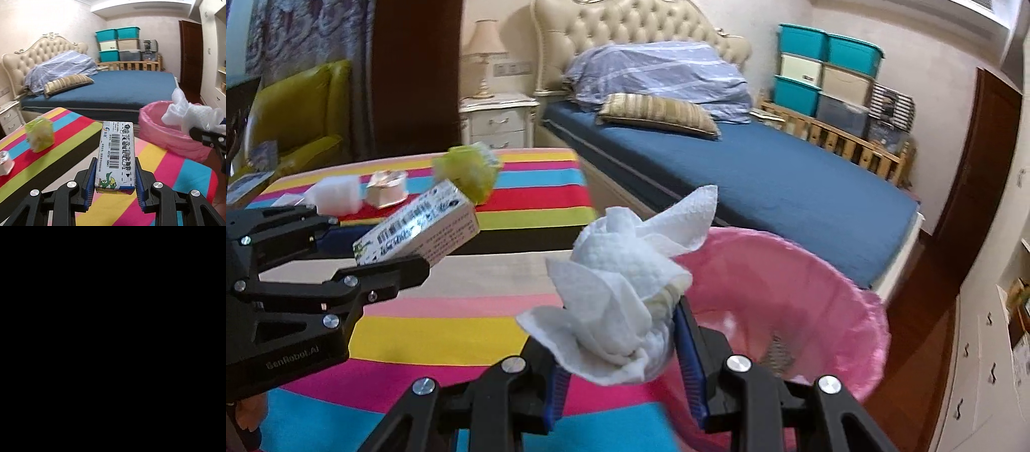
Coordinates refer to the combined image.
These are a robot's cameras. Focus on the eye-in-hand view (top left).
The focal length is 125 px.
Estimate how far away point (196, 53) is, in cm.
240.9
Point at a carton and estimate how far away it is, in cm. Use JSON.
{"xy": [115, 157], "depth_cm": 10.9}
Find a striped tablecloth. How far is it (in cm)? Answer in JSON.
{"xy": [186, 175], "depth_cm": 19.0}
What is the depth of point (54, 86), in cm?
114.7
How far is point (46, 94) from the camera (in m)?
1.162
